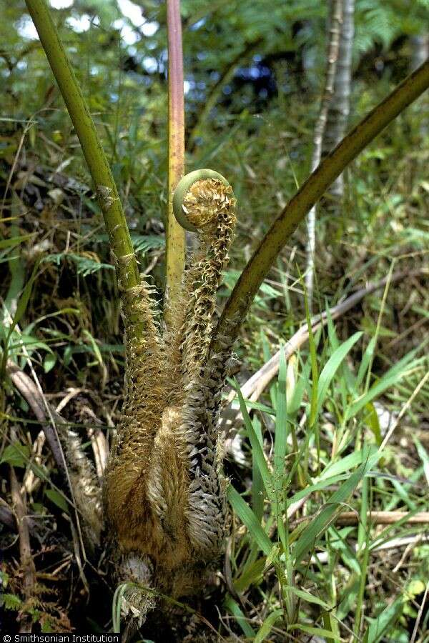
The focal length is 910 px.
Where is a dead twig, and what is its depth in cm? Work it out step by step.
Pixel: (23, 548)
Endpoints: (11, 466), (30, 631)
Size in pixels = √((30 - 11)² + (631 - 466)²) = 166 px
True size ≈ 18.6 cm
Distance from the camera = focal length · true size / size in pixels = 910 · 18.6 / 166 = 102.0 cm
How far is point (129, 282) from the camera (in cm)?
93.3
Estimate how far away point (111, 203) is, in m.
0.909
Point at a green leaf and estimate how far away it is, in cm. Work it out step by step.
Pixel: (331, 509)
Endpoints: (295, 564), (377, 452)
Size in pixels = √((377 - 295)² + (564 - 452)²) = 139 px
True size ≈ 14.8 cm
Distance from the camera = focal length · true size / size in pixels = 910 · 14.8 / 139 = 96.9 cm
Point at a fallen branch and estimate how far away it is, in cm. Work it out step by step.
Pixel: (65, 456)
Endpoints: (11, 360), (99, 539)
Size in pixels = √((99 - 11)² + (539 - 360)²) = 199 px
True size ≈ 22.5 cm
Distance from the camera = focal length · true size / size in pixels = 910 · 22.5 / 199 = 102.9 cm
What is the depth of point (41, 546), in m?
1.036
